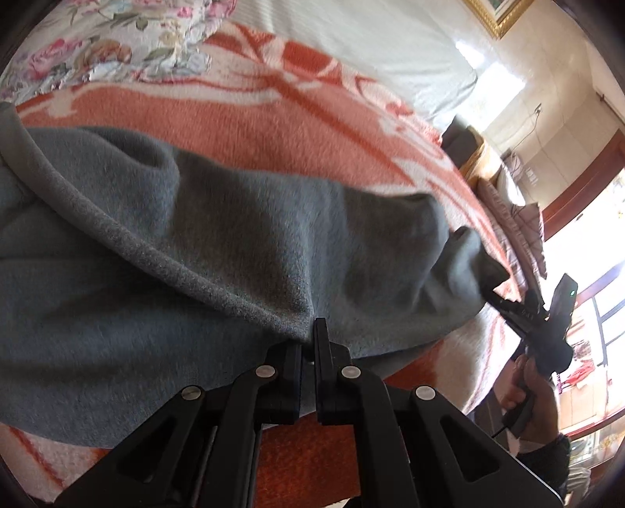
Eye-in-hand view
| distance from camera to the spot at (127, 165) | 10.8 cm |
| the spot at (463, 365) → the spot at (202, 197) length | 28.0 cm |
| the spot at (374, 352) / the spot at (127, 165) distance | 20.1 cm |
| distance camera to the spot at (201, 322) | 13.0 cm |
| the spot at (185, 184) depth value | 14.0 cm |
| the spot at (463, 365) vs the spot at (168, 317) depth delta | 7.9 cm |
